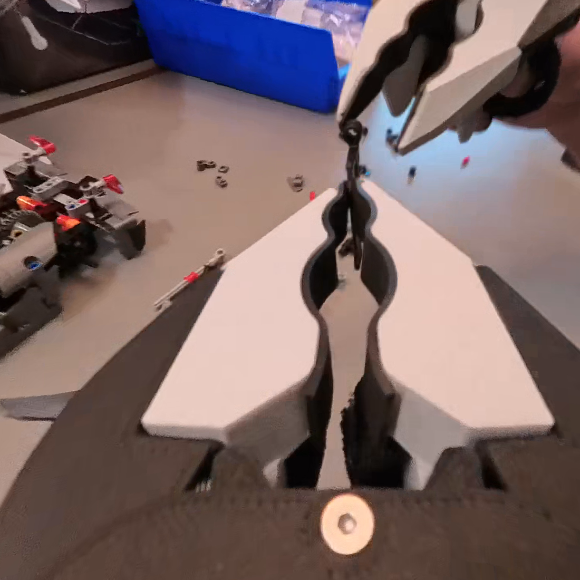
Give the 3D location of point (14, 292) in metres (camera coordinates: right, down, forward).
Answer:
(-0.160, -0.002, 0.284)

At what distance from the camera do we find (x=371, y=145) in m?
0.460

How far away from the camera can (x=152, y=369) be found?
0.259 feet

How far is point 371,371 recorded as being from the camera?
7.9 centimetres

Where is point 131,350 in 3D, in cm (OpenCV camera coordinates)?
(-2.7, 1.0, 8.3)

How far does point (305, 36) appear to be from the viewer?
43.9 cm

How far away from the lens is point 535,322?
76 mm

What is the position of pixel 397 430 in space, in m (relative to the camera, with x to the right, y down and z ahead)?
(0.019, 0.023, 0.074)

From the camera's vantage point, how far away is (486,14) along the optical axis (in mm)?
157

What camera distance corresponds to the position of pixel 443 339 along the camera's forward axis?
7.6 centimetres

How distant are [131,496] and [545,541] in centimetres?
5.1

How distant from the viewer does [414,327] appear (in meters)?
0.079

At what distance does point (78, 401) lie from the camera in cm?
7.6
